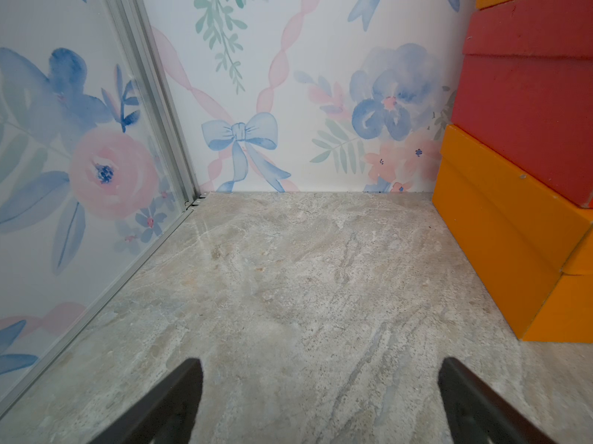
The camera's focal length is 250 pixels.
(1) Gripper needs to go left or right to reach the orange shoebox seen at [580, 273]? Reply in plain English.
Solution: I'd say right.
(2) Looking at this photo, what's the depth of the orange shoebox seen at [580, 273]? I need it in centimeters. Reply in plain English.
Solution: Somewhere near 17 centimeters.
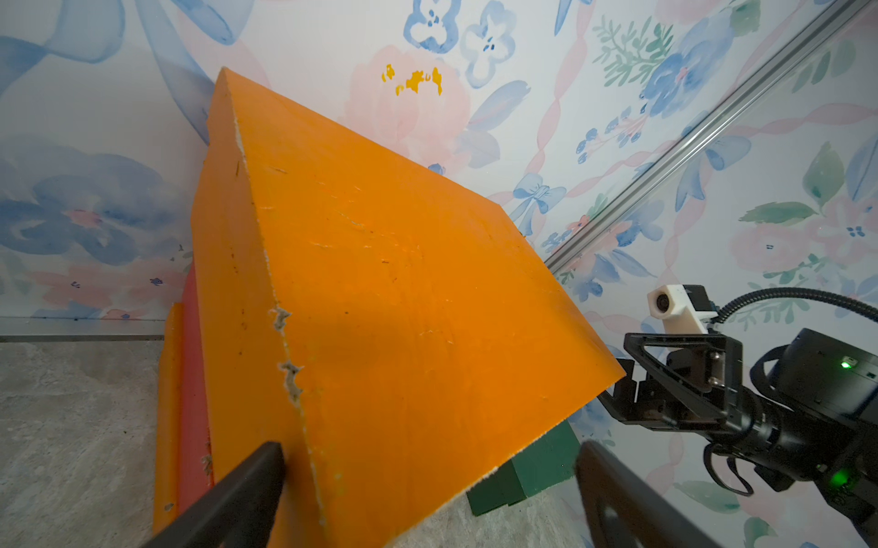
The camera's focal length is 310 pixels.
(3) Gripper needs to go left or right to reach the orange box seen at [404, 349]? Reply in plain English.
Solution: I'd say left.
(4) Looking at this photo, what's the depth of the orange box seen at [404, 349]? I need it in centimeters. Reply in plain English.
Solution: Somewhere near 14 centimeters.
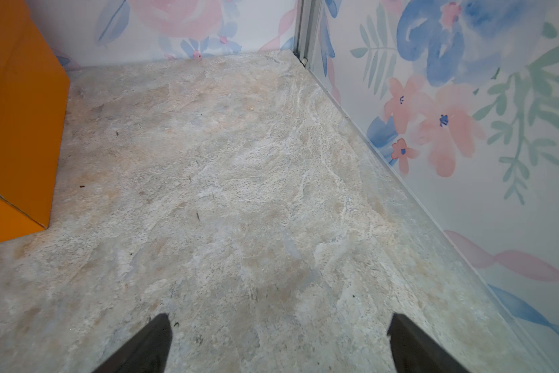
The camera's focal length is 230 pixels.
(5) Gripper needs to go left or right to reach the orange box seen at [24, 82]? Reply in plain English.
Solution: I'd say left.
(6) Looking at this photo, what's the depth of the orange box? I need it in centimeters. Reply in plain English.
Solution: Somewhere near 23 centimeters.
